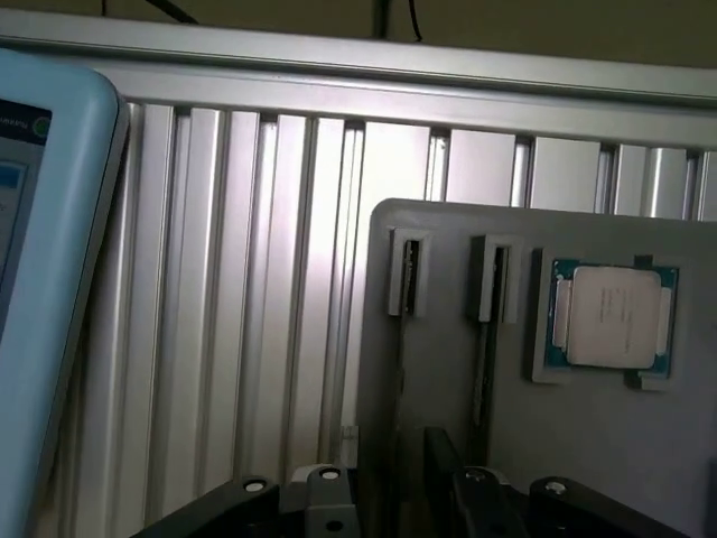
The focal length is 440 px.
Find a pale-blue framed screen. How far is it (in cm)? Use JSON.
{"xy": [46, 280], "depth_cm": 16.8}
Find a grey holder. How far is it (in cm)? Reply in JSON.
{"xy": [448, 235], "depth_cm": 19.4}
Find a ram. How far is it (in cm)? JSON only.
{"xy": [401, 379], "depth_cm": 19.0}
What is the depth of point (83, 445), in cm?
20.4
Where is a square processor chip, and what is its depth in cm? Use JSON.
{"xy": [612, 316], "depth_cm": 18.2}
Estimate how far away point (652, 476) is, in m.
0.197
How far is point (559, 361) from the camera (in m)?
0.186
